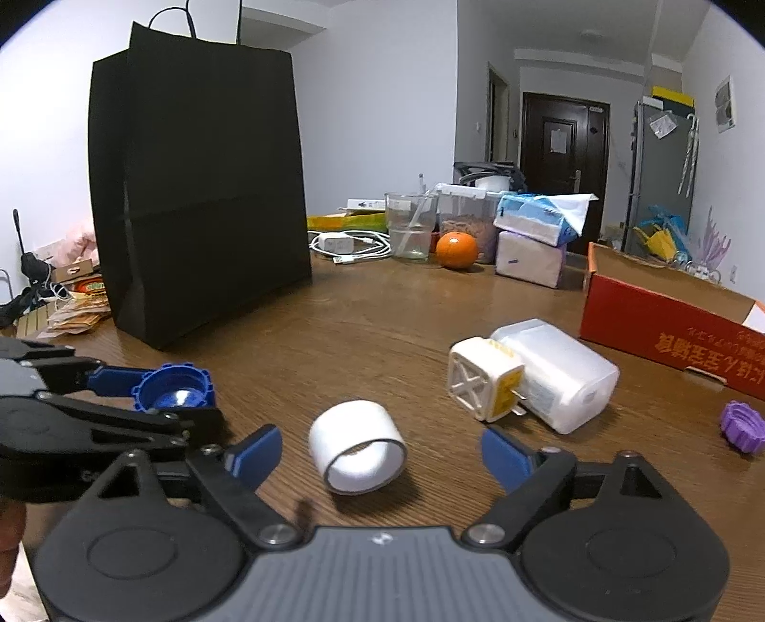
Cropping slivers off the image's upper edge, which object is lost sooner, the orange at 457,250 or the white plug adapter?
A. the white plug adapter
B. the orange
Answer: B
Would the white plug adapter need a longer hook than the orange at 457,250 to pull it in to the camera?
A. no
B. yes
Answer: A
